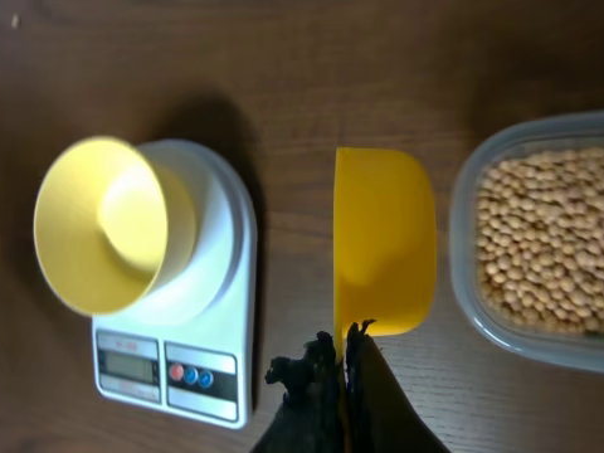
Estimate the real-world distance between the spot at pixel (20,40) and the spot at pixel (311,83).
[a] 69 millimeters [b] 737 millimeters [c] 335 millimeters [d] 153 millimeters
Answer: [c]
Estimate the real-world distance between the spot at pixel (428,54) and the spot at pixel (100,391).
[a] 886 millimeters [b] 405 millimeters
Answer: [b]
Estimate the real-world distance between the spot at pixel (310,393) and the spot at pixel (55,393).
[a] 111 millimeters [b] 439 millimeters [c] 221 millimeters
Answer: [b]
What's the depth of the spot at pixel (311,83) in this frame?
[a] 188 millimeters [b] 312 millimeters [c] 69 millimeters [d] 114 millimeters
Answer: [b]
Less than 300 millimeters from the camera: is that where the spot at pixel (100,391) is?
[a] Yes [b] No
Answer: [b]
What's the depth of the spot at pixel (310,393) in this frame?
[a] 143 millimeters [b] 73 millimeters
Answer: [b]
Which is nearer to us in this shot, the spot at pixel (428,54) or the spot at pixel (15,171)?
[a] the spot at pixel (15,171) [b] the spot at pixel (428,54)
Answer: [b]
